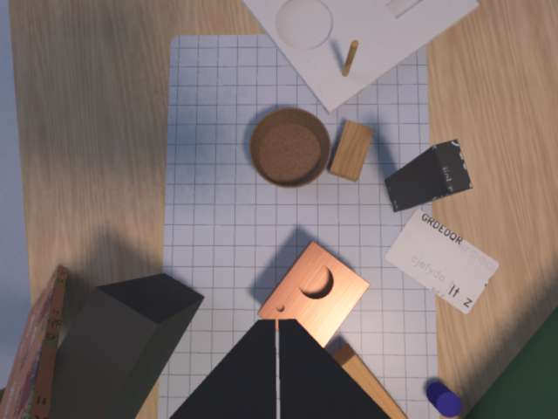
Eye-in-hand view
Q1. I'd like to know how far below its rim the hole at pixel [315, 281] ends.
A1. 15 mm

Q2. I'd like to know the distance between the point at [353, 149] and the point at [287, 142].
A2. 60 mm

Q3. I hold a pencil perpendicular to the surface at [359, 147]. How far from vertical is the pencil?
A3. 0 degrees

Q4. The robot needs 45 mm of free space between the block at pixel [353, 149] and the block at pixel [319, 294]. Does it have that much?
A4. yes

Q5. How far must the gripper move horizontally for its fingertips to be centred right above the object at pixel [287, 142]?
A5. 109 mm

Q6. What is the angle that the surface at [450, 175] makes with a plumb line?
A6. 89 degrees

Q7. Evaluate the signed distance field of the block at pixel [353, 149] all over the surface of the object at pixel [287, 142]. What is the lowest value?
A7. 6 mm

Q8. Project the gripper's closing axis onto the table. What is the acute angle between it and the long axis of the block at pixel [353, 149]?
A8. 70 degrees

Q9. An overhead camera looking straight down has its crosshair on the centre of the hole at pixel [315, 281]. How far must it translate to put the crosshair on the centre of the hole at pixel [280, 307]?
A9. 34 mm

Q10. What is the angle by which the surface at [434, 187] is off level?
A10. 90 degrees

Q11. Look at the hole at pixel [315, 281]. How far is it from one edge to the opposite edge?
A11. 28 mm

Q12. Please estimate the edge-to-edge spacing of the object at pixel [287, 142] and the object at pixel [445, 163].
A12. 53 mm

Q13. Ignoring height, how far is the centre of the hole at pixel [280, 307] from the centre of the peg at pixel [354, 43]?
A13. 212 mm

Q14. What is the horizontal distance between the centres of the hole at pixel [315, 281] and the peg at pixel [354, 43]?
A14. 186 mm

